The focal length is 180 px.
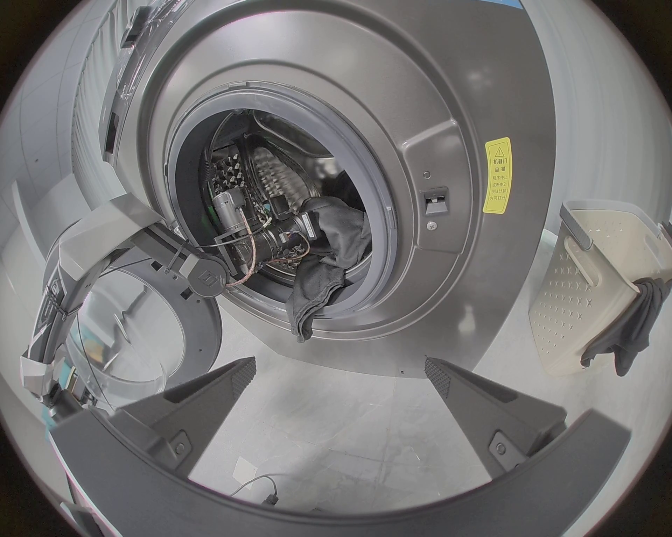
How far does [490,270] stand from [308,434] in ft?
1.813

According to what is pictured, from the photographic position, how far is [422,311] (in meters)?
0.211

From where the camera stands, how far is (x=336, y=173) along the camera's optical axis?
15.32 inches

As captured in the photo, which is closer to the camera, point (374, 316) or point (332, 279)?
point (374, 316)

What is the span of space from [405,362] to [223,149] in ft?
2.140

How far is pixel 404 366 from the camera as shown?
13.96 inches

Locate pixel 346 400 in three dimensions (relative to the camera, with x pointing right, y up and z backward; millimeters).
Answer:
(26, -358, -426)

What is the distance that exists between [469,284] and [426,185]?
0.364 ft

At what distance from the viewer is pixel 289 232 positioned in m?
0.268

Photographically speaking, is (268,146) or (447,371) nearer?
(447,371)

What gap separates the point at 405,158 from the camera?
0.111m

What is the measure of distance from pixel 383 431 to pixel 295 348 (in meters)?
0.315

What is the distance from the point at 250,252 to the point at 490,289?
29.4 centimetres

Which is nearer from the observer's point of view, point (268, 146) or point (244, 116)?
point (244, 116)

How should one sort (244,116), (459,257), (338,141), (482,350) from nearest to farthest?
(338,141)
(459,257)
(482,350)
(244,116)

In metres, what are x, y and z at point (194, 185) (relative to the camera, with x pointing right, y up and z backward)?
(-0.215, 0.126, -0.215)

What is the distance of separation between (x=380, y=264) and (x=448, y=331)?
0.155 metres

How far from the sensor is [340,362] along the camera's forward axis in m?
0.441

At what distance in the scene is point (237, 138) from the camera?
369 mm

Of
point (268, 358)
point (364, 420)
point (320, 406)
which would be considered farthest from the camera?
point (268, 358)

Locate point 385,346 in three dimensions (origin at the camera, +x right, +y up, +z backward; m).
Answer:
(0.088, -0.139, -0.305)

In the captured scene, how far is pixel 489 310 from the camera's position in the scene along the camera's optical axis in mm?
175

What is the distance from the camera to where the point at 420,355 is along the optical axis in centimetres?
29.8
